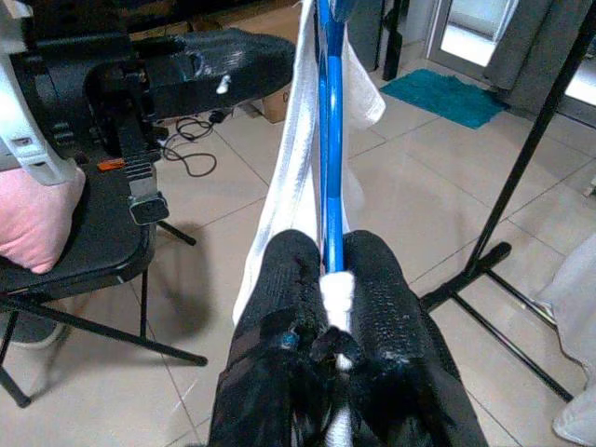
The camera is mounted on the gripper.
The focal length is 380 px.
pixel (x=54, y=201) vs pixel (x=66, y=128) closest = pixel (x=66, y=128)
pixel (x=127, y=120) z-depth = 0.146 m
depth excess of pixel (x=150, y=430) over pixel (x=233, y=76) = 0.690 m
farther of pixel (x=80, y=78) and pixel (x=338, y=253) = pixel (x=80, y=78)
